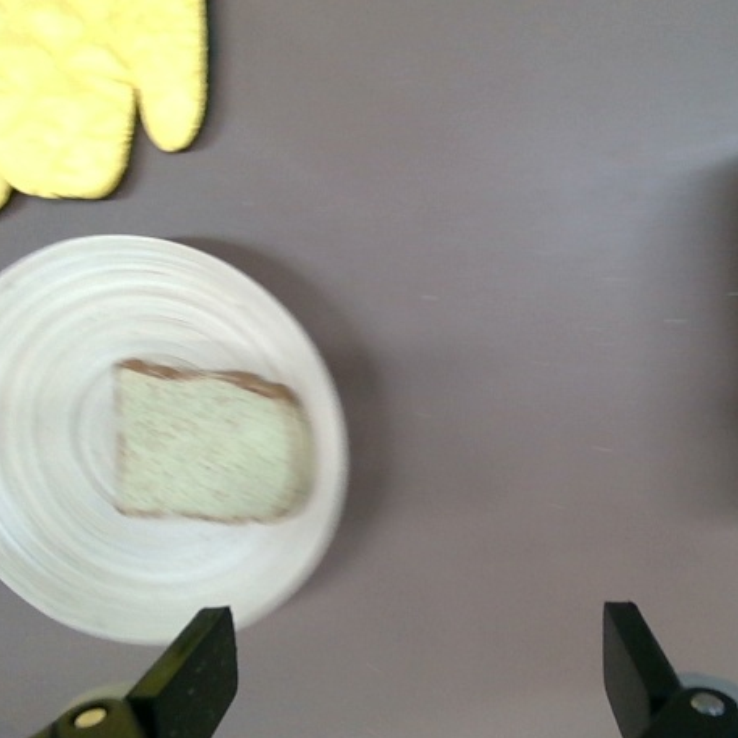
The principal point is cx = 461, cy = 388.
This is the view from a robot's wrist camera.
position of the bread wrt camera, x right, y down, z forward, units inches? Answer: [-7.4, 1.5, 18.1]
